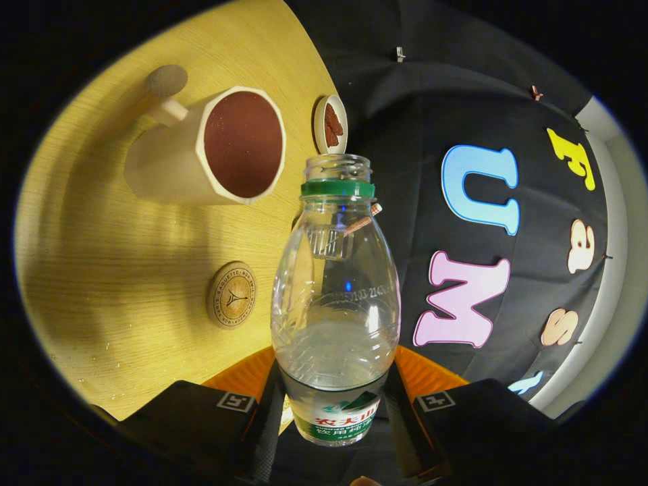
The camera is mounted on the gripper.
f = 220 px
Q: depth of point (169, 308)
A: Point (169, 308) sits about 6.6 in away.
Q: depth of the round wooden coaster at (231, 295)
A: The round wooden coaster at (231, 295) sits about 10.1 in away.
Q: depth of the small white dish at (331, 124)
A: The small white dish at (331, 124) sits about 19.7 in away.
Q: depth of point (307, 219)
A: Point (307, 219) sits about 3.7 in away.
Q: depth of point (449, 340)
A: Point (449, 340) sits about 22.8 in away.
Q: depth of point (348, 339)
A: Point (348, 339) sits about 3.3 in away.
